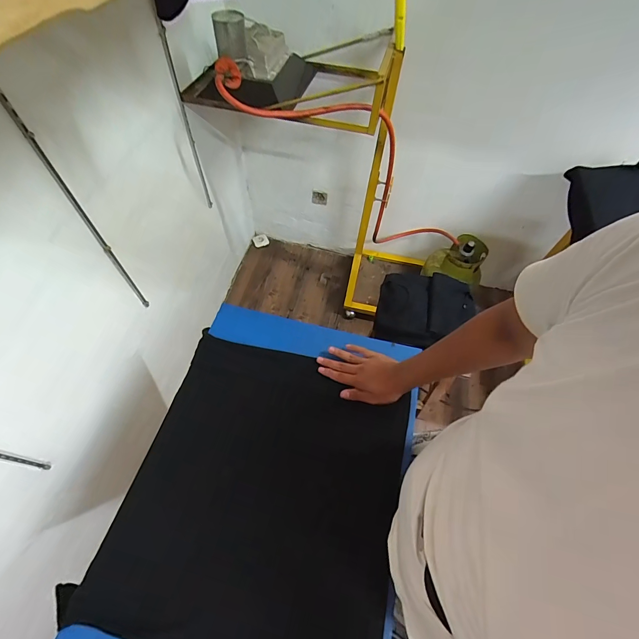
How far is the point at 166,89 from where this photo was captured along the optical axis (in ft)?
3.148

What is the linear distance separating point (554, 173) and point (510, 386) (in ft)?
4.905

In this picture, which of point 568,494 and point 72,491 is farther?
point 72,491

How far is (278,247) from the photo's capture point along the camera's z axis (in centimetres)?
191.8

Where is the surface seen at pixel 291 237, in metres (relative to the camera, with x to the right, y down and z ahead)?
(-0.162, -0.470, 1.937)

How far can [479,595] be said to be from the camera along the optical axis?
289 mm

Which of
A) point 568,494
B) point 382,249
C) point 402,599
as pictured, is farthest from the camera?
point 382,249

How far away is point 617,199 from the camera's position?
115.9cm

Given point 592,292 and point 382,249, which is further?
point 382,249

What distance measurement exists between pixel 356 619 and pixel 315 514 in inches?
6.06

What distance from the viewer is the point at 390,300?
3.663 ft

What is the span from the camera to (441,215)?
1.524m

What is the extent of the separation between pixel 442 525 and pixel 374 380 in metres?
0.318

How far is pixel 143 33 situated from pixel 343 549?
119.7 cm

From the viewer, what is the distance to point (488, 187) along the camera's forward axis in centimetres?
142.2

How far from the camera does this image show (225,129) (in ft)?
4.604

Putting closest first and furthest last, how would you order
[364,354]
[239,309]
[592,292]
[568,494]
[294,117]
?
1. [568,494]
2. [592,292]
3. [364,354]
4. [239,309]
5. [294,117]

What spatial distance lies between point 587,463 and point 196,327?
1.437m

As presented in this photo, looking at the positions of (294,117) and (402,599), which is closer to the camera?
(402,599)

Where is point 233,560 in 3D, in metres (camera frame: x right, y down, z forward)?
(-0.141, 0.395, 0.554)

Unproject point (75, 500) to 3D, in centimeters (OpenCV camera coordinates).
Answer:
(-70.3, 52.3, 97.5)

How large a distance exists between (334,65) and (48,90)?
0.879 metres

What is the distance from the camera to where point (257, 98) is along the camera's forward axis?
1006mm
